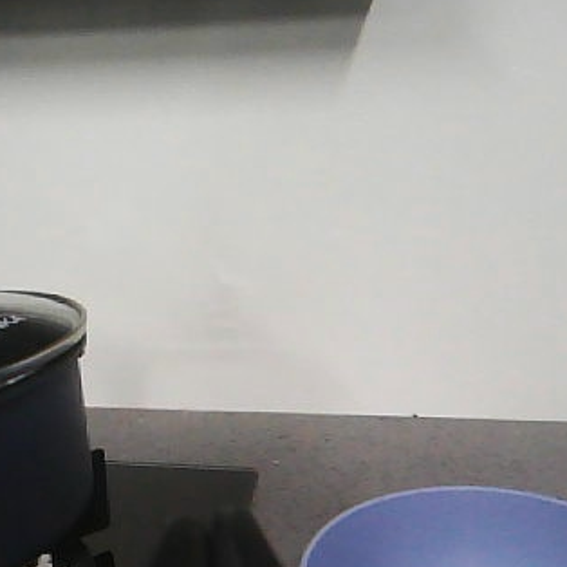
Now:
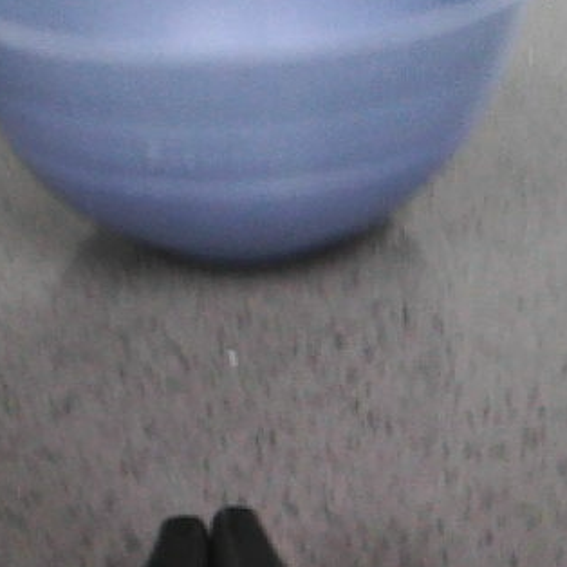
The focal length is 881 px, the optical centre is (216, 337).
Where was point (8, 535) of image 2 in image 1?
out of view
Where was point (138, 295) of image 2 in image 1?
out of view
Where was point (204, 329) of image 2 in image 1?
out of view
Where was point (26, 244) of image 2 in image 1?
out of view
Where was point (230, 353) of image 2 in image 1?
out of view
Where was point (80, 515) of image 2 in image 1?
out of view
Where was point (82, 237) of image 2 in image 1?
out of view
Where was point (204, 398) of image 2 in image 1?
out of view
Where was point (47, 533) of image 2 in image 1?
out of view
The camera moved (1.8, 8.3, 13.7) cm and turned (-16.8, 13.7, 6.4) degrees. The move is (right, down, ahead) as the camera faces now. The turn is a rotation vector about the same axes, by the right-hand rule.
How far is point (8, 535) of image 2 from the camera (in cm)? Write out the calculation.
Match in image 1: out of view, so can't triangulate
Estimated depth ≈ 16.9 cm
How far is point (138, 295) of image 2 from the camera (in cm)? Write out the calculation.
Match in image 1: out of view, so can't triangulate
Estimated depth ≈ 23.5 cm
